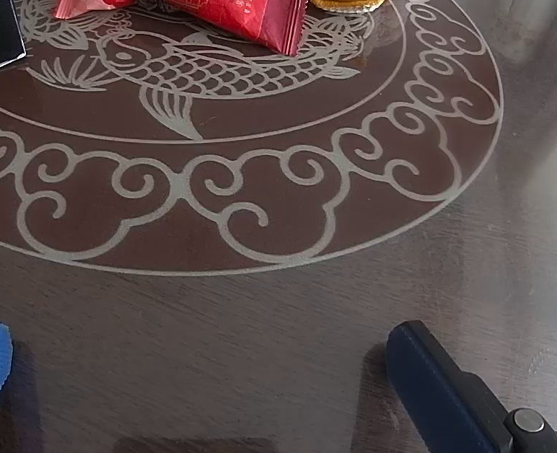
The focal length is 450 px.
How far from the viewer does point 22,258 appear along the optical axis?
117mm

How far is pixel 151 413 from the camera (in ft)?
0.334

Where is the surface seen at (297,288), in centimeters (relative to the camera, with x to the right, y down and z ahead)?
(0.6, 1.8, 12.7)

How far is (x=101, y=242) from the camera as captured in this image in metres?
0.124

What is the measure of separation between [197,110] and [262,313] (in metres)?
0.081

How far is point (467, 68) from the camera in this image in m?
0.205

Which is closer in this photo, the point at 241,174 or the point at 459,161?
the point at 241,174

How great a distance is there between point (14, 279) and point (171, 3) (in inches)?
5.40

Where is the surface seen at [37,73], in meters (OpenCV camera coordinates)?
(-0.100, -0.065, 0.159)

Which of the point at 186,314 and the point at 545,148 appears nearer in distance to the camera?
the point at 186,314

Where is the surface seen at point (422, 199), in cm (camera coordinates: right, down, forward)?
(5.1, -0.9, 15.2)

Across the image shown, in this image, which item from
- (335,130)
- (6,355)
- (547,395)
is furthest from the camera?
(335,130)

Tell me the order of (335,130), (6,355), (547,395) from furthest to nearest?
1. (335,130)
2. (547,395)
3. (6,355)

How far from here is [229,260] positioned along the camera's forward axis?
0.128 m

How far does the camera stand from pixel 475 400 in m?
0.080

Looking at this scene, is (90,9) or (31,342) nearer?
(31,342)

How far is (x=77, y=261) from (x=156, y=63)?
0.094 meters

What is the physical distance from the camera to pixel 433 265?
0.454 feet

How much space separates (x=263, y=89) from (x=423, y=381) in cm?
12.4

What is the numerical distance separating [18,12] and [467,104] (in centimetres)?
23.0

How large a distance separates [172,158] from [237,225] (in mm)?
34

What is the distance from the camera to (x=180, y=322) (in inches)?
4.57

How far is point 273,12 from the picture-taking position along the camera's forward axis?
17.9cm
